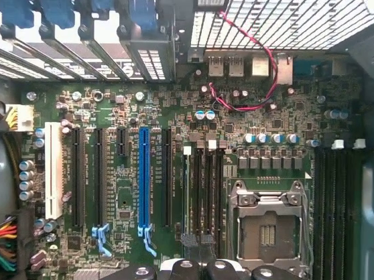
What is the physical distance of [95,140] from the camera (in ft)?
0.774

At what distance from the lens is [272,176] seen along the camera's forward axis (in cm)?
25.0

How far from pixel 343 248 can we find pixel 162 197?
0.590 ft

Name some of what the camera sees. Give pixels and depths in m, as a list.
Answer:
- bare processor socket (267, 225): 0.248 m

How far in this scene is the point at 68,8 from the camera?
0.405ft

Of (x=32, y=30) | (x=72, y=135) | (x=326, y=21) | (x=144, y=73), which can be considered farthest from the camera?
(x=72, y=135)

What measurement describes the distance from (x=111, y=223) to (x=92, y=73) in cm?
13.6

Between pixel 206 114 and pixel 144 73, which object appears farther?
pixel 206 114

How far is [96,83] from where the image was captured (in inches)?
9.59

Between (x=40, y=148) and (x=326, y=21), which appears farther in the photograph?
(x=40, y=148)

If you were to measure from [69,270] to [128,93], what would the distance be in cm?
17.6

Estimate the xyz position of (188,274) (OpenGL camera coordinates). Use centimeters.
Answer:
(0.1, -4.6, -8.9)

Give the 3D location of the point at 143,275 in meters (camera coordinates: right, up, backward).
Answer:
(-0.014, -0.044, -0.084)

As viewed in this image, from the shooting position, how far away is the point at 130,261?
0.247 m

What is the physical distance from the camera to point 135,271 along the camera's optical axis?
86 millimetres

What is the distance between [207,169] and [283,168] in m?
0.070

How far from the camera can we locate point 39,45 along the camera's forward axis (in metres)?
0.149

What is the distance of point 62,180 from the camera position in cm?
24.3
